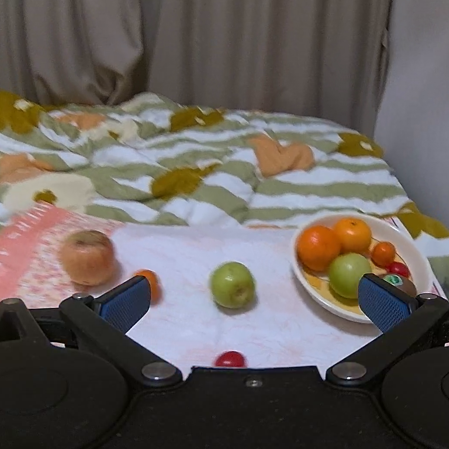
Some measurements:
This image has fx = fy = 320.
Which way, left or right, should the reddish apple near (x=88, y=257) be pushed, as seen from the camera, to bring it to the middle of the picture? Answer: right
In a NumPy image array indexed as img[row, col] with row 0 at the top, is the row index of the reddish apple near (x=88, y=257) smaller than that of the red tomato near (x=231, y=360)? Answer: yes
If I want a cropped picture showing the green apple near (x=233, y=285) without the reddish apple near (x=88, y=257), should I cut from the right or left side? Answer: left
